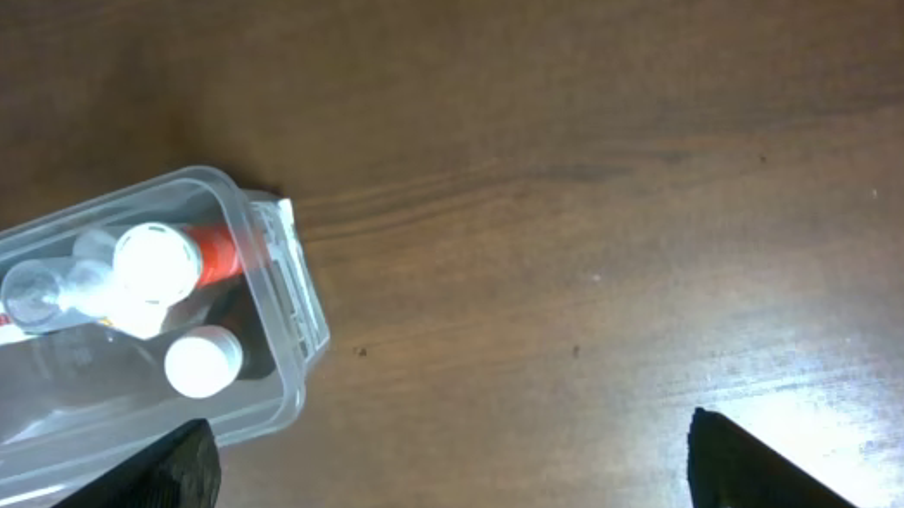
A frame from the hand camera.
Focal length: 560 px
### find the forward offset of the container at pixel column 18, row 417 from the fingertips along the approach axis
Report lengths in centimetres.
23.5

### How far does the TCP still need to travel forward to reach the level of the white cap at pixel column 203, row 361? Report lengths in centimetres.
13.6

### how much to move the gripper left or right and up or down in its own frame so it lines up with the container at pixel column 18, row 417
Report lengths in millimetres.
left 295, down 204

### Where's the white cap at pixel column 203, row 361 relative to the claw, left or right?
left

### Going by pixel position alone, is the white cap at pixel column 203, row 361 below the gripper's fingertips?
no

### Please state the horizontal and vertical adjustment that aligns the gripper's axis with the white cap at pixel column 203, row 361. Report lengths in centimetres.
left 10.4, down 8.2

